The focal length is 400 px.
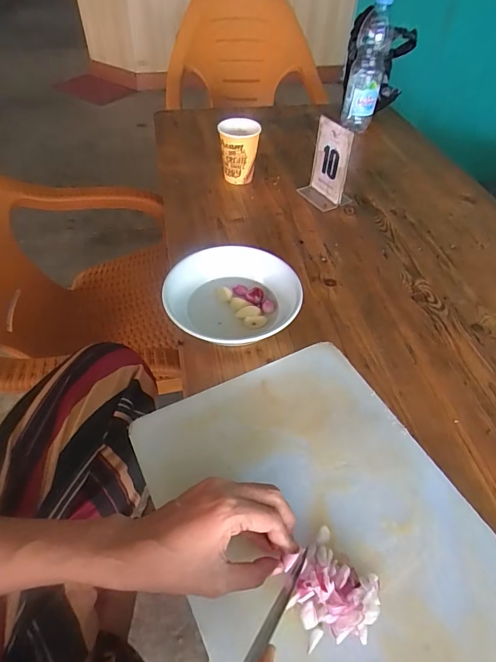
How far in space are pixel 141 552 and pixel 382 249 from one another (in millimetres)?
513

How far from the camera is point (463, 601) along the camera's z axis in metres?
0.303

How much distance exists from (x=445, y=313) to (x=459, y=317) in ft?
0.056

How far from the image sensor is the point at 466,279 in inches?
22.07

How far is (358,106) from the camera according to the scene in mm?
828

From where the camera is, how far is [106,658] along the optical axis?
370 mm

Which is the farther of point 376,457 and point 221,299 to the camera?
point 221,299

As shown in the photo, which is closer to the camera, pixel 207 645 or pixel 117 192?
pixel 207 645

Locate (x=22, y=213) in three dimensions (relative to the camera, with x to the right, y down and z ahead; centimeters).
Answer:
(-91.0, -47.2, 158.6)

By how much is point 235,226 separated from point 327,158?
189 millimetres

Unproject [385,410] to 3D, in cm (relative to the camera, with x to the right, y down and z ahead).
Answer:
(14.0, 8.2, 40.8)

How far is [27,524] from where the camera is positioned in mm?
293

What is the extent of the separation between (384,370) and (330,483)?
15.8 cm

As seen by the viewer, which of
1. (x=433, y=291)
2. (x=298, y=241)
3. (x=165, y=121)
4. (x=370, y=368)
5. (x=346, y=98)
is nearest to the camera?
(x=370, y=368)

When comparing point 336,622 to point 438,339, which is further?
point 438,339

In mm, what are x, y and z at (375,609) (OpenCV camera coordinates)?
(94, 207, 294)

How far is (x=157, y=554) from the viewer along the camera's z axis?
10.65 inches

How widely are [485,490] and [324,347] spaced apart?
0.673 feet

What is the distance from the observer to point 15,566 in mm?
270

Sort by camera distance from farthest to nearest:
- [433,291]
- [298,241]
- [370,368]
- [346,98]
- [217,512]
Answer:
[346,98], [298,241], [433,291], [370,368], [217,512]

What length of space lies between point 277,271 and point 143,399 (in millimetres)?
223

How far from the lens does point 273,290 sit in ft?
1.639

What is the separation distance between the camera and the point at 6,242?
90.9 cm
